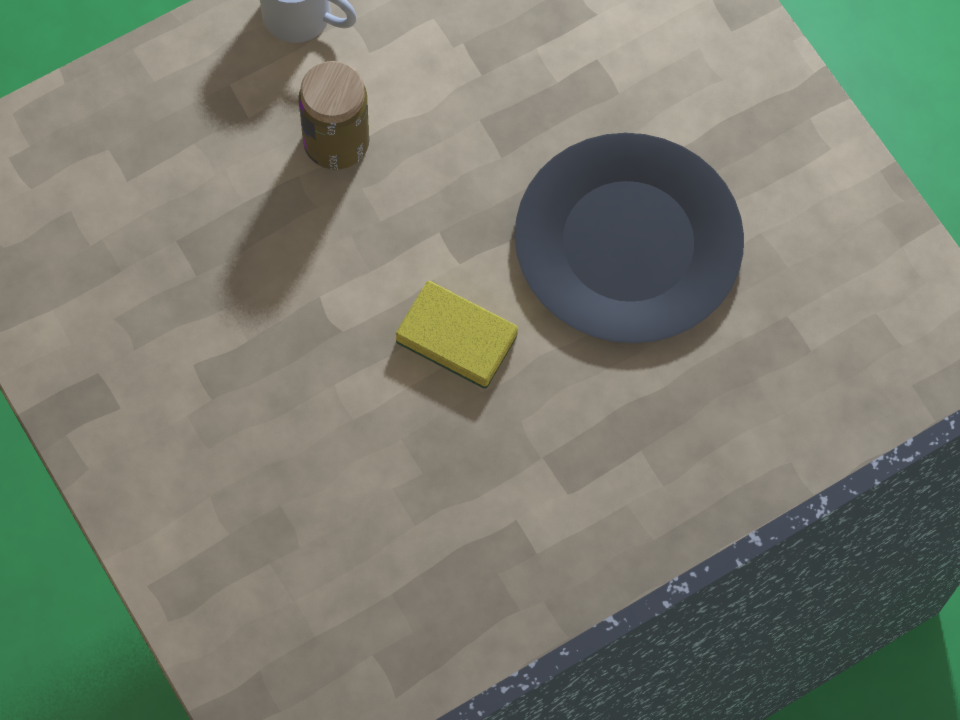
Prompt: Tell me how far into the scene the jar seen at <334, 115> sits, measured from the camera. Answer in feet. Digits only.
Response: 8.0

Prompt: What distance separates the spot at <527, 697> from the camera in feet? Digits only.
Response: 7.1

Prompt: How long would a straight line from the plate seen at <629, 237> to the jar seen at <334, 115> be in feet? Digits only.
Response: 1.1

